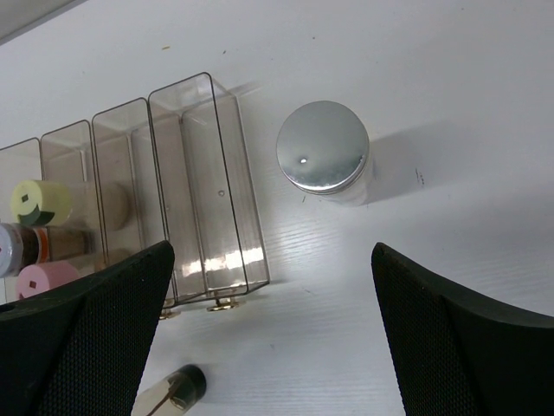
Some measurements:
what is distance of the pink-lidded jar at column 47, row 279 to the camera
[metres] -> Approximately 0.323 metres.
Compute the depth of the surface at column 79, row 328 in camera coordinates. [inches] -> The camera is 3.2 inches from the surface at column 79, row 328.
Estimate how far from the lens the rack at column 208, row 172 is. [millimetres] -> Estimated at 403 millimetres.
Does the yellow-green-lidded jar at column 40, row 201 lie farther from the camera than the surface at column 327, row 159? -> yes
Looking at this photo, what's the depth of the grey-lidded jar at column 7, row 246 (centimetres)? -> It's about 35.8 centimetres away.
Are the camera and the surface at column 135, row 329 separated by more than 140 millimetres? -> no
